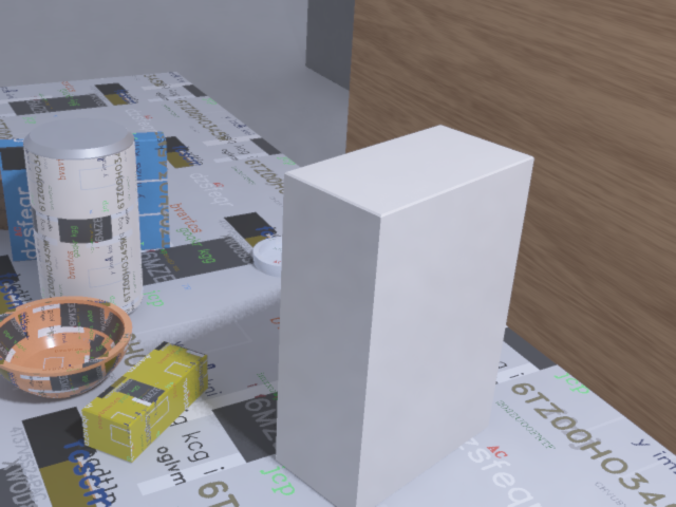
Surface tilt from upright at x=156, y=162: 0°
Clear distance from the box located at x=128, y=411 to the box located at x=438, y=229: 65 mm
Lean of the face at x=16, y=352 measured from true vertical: 37°
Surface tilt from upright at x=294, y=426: 0°
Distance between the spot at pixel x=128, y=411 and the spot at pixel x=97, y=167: 152 mm
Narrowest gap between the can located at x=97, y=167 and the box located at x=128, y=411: 67 mm
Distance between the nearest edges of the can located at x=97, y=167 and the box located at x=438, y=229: 168 mm
